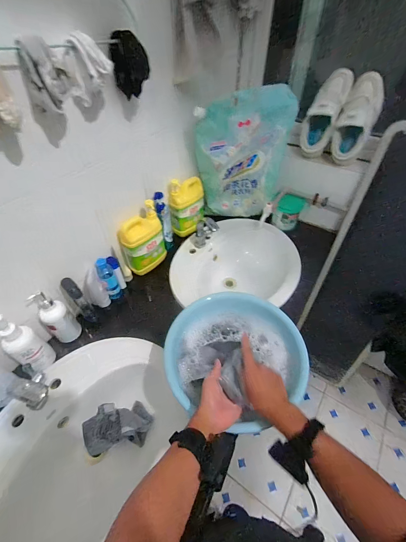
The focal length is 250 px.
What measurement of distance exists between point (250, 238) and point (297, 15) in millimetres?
750

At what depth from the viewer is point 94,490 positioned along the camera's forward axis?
644 mm

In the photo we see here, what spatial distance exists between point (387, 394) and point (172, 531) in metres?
1.45

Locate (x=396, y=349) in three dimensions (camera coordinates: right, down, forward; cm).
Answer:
(91.0, 36.7, 117.4)

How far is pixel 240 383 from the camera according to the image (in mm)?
519

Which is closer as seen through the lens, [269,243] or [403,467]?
[269,243]

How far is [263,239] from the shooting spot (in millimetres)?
1002

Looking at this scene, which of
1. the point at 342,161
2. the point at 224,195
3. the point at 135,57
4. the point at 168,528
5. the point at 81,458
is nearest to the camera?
the point at 168,528

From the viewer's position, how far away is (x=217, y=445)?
439 mm

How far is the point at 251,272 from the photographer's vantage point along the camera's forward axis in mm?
1051

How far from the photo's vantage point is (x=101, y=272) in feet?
2.56

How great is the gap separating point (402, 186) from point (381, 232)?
20.1cm

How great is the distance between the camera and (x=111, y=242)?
2.619 ft

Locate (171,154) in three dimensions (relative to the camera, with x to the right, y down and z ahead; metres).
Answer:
(-0.110, -0.405, 0.872)

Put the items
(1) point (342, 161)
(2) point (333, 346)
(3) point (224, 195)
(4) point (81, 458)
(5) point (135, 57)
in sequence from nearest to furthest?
(5) point (135, 57), (4) point (81, 458), (1) point (342, 161), (3) point (224, 195), (2) point (333, 346)

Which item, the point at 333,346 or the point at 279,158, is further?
the point at 333,346

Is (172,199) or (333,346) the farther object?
(333,346)

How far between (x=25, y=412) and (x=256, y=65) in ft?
4.42

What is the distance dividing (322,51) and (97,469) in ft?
4.82

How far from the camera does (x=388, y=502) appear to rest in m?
0.34

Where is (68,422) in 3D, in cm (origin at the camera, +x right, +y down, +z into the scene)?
(-35.2, 39.6, 65.6)

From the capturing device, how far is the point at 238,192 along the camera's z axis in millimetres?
1089

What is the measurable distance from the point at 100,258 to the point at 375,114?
97.3 cm
